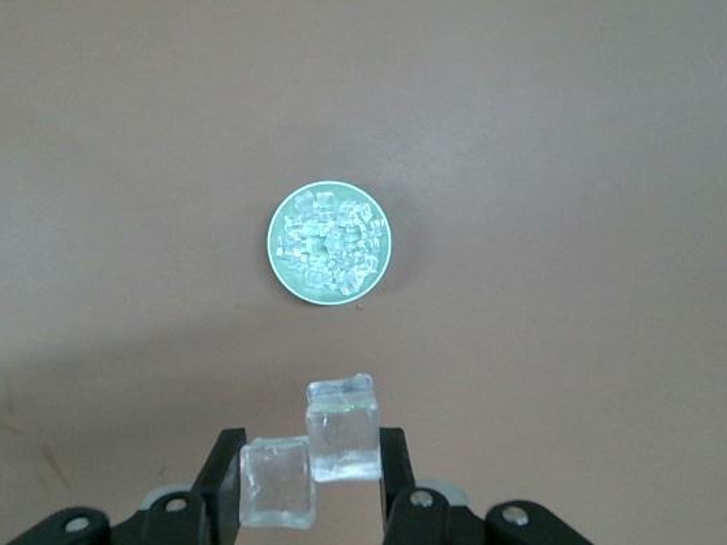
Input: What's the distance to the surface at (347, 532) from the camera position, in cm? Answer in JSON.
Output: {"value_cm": 66.0}
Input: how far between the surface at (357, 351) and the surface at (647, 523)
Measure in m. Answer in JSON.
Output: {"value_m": 0.425}
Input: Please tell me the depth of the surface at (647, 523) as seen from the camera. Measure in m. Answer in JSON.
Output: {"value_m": 0.674}
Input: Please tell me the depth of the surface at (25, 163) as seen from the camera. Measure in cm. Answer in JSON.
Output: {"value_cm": 60.3}
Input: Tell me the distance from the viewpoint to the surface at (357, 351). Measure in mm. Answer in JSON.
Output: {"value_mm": 639}
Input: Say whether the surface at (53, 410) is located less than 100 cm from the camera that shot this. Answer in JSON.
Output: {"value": true}
